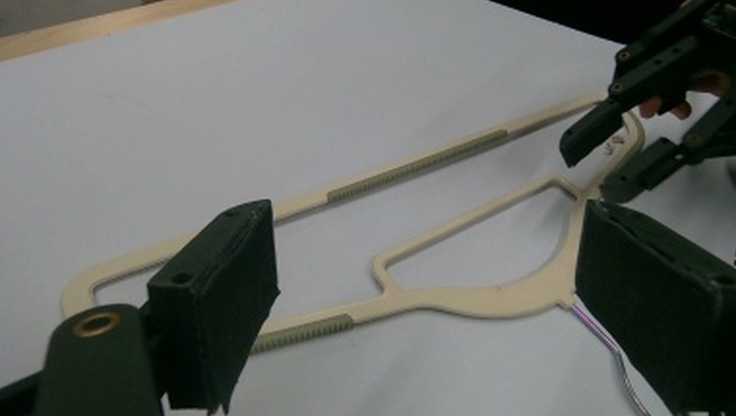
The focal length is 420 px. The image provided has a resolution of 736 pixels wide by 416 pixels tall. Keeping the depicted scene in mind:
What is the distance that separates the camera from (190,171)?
26.3 cm

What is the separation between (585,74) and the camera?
39.8cm

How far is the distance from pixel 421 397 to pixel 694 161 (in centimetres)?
17.7

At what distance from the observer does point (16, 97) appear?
0.996 feet

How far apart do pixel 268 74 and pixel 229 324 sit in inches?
12.33

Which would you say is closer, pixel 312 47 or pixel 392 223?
pixel 392 223

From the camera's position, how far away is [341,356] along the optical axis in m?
0.187

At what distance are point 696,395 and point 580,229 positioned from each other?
0.201 metres

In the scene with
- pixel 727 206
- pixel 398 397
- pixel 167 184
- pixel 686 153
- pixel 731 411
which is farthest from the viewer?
pixel 727 206

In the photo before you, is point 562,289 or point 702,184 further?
point 702,184

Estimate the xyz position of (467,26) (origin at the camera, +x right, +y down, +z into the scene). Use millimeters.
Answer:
(111, -203, 460)

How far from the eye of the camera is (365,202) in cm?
25.5

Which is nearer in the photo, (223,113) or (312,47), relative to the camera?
(223,113)

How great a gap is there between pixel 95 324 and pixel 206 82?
309 millimetres

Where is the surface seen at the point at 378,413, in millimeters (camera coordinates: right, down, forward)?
(4, 83, 171)

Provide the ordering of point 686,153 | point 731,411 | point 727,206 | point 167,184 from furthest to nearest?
1. point 727,206
2. point 167,184
3. point 686,153
4. point 731,411

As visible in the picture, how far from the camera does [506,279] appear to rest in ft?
0.727

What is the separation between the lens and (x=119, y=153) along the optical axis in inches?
10.62

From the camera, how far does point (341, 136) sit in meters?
0.301

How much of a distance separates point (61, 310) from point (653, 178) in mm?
291

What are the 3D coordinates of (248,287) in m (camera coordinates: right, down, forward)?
(-0.023, 0.016, 0.084)

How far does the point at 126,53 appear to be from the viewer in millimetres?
359

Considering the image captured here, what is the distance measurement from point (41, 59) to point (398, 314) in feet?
1.159
